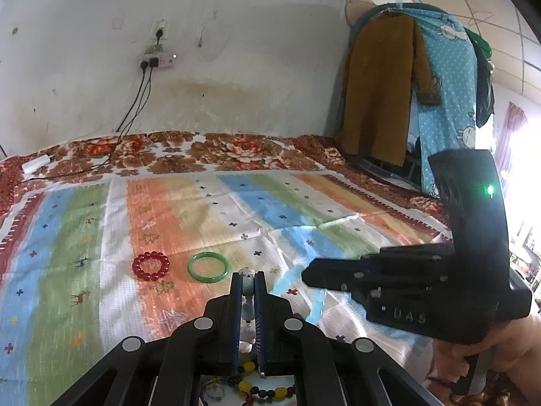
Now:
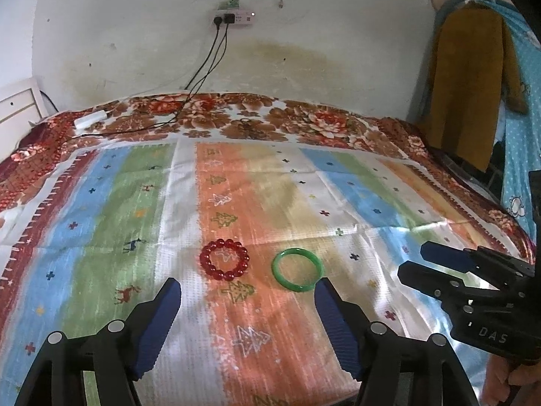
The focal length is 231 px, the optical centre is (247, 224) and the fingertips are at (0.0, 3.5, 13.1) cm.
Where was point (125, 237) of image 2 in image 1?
[75, 257]
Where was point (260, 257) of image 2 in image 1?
[178, 261]
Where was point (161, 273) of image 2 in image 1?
[104, 280]
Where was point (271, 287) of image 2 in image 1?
[188, 281]
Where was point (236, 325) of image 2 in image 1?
[162, 309]
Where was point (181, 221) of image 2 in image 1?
[117, 242]
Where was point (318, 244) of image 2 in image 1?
[225, 247]
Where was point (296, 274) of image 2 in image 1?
[207, 270]
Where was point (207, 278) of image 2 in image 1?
[138, 280]
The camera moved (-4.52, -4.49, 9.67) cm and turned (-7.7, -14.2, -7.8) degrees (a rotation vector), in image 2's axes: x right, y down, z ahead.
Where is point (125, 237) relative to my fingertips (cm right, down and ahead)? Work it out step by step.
Match in image 1: (75, 257)
Lens distortion: too large to triangulate
Depth ~ 31.8 cm
Right of the camera ~ -18.7 cm
Down from the camera ~ 2.0 cm
Offset = (right, down, depth) - fingertips = (-18.7, 2.0, 31.8) - (0.0, 3.5, 13.1) = (-18.7, -1.5, 18.7) cm
Would the fingertips close on that exact spot? no
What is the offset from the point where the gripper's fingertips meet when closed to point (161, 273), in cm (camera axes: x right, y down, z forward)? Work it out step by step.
Match in image 1: (104, 280)
Lens distortion: too large to triangulate
Depth ~ 27.8 cm
Right of the camera ~ -11.1 cm
Down from the camera ~ 6.4 cm
Offset = (right, down, depth) - fingertips = (-11.1, 6.4, 27.8) - (0.0, 3.5, 13.1) = (-11.1, 2.9, 14.7) cm
Would the fingertips close on that exact spot? no
